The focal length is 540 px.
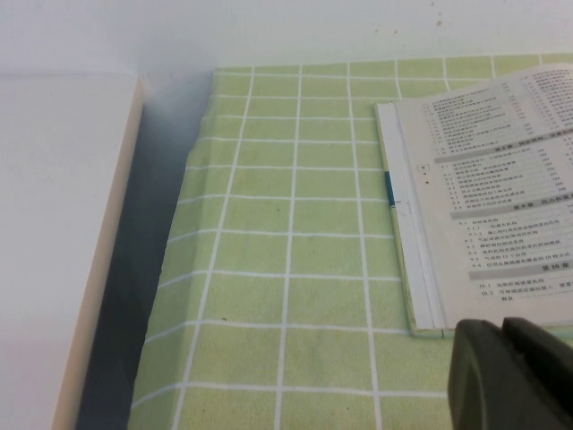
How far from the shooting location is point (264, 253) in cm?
37.7

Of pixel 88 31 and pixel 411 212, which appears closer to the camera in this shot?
pixel 411 212

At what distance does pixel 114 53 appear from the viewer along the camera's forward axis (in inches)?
22.77

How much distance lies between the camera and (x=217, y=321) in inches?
13.03

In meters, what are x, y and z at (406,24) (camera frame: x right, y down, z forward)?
(0.124, -0.200, 0.550)

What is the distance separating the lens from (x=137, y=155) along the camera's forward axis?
0.68m

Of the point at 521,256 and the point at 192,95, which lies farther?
the point at 192,95

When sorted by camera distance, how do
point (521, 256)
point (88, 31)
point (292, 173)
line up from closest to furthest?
point (521, 256)
point (292, 173)
point (88, 31)

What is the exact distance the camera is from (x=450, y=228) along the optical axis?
0.38m

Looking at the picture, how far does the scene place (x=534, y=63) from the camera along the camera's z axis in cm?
54.9

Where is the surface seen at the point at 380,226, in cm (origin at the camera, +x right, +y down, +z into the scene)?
(7.1, 0.3, 39.4)

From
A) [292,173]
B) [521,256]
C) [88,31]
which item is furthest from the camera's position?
[88,31]

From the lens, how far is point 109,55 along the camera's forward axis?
0.58 metres

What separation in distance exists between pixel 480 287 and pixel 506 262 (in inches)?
1.02

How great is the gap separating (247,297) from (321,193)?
0.397 feet

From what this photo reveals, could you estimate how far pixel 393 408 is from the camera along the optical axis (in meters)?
0.28

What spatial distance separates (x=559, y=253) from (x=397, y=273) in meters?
0.10

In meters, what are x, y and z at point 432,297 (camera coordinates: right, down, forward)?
(0.093, 0.047, 0.336)

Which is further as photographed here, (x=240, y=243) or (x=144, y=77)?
(x=144, y=77)

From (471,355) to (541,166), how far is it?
0.34 m

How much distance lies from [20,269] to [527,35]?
51.6 cm

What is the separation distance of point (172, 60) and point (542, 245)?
41.5cm

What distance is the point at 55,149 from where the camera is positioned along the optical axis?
0.49 meters
